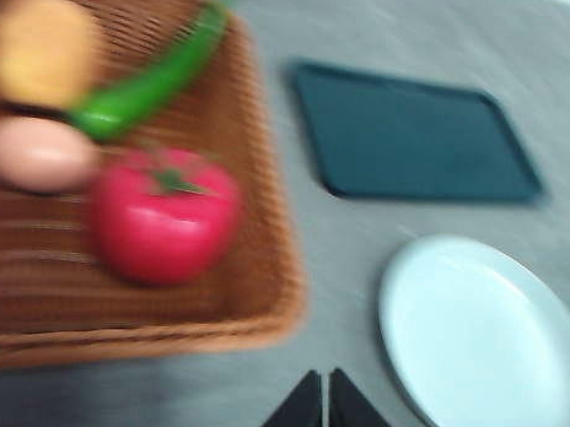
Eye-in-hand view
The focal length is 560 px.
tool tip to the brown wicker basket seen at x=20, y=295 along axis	7 inches.
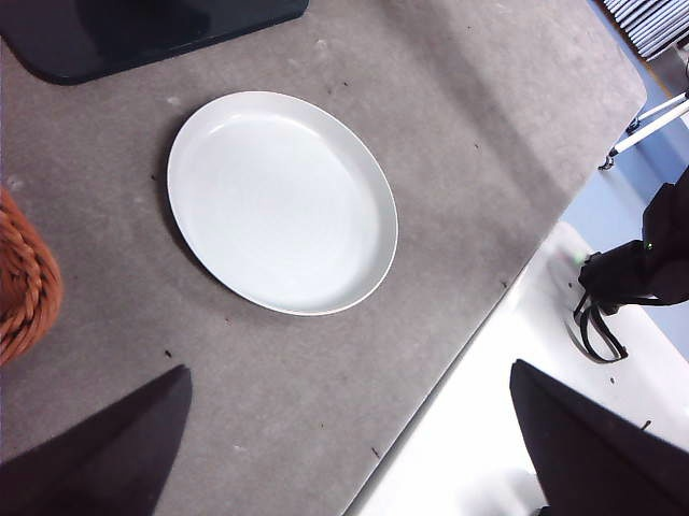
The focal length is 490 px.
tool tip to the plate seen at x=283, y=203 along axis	11 inches.
